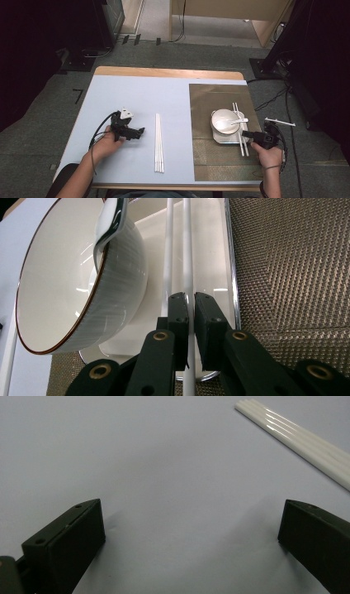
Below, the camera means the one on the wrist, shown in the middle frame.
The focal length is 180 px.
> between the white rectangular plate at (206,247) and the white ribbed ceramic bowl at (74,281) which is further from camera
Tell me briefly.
The white ribbed ceramic bowl is the more distant one.
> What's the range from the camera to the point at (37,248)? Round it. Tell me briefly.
It's about 15 cm away.
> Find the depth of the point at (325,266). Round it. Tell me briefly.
Roughly 10 cm.
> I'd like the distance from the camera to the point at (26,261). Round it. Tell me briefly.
I'd say 15 cm.
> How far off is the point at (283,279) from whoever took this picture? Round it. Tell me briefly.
Estimated at 11 cm.
